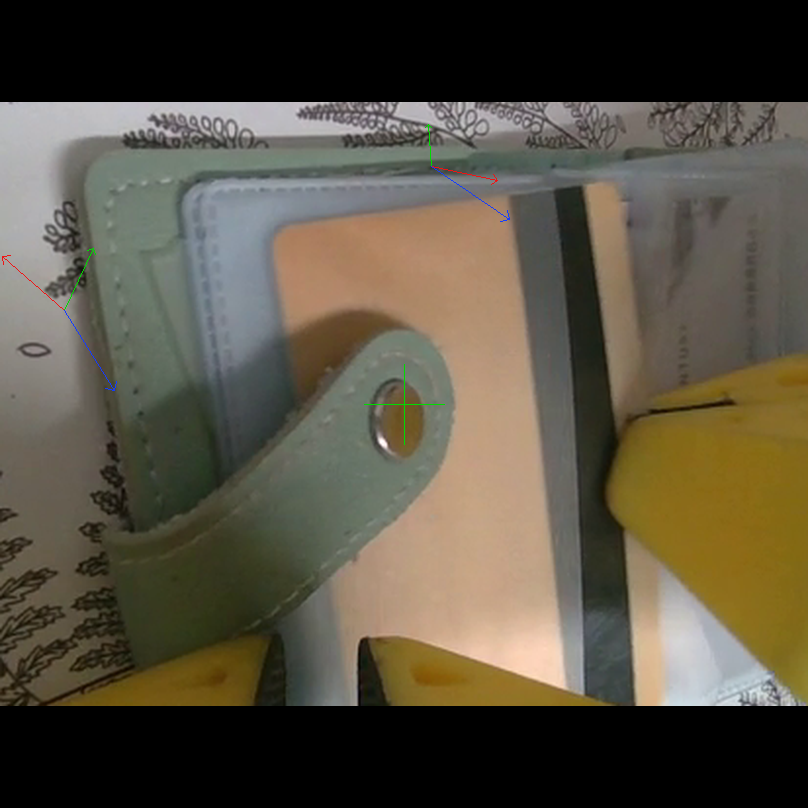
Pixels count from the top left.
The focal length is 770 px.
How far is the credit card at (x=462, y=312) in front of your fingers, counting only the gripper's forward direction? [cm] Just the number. 3.2
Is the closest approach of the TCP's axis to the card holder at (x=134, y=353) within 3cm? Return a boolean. False
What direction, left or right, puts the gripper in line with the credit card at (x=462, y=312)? right
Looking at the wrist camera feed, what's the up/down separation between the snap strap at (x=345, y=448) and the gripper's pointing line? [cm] up 2.6
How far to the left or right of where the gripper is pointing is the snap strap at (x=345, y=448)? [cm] right 0.2
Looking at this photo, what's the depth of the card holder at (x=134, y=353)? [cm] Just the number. 8.7
